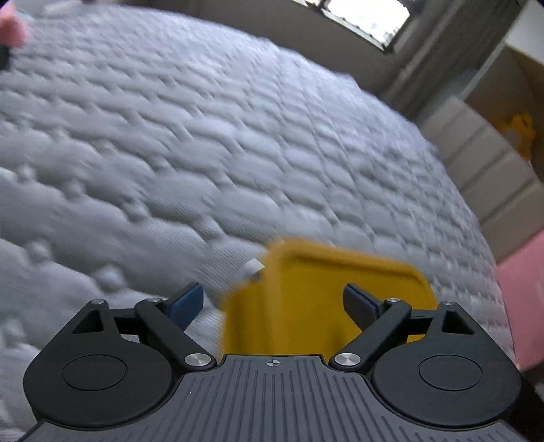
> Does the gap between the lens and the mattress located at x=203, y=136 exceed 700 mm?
no
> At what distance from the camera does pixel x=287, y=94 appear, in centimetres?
Estimated at 54.1 cm.
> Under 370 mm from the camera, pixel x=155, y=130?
yes
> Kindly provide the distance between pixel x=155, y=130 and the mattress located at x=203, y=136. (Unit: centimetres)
Somewhere around 6.5 cm.
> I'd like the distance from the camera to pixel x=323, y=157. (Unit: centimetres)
41.7 cm, roughly.
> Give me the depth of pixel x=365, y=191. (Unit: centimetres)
Depth: 41.4 cm.
